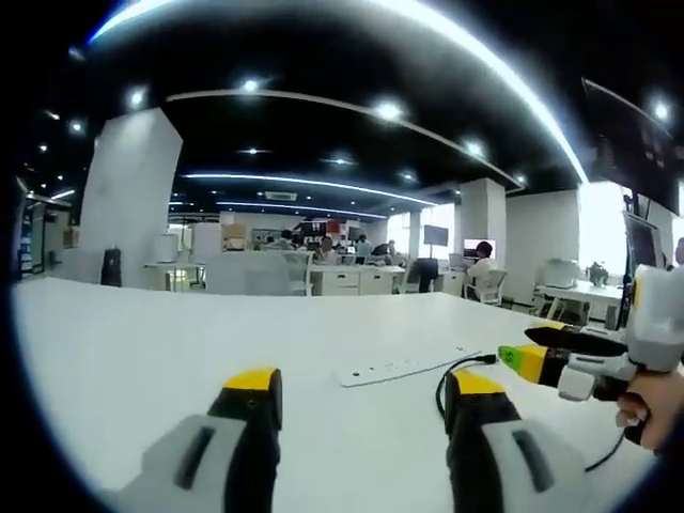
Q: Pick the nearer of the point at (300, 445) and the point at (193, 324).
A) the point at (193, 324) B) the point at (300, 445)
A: B)
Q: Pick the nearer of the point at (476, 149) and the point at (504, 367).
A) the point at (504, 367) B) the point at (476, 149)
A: A)
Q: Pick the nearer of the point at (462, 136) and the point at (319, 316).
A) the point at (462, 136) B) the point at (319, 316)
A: B)
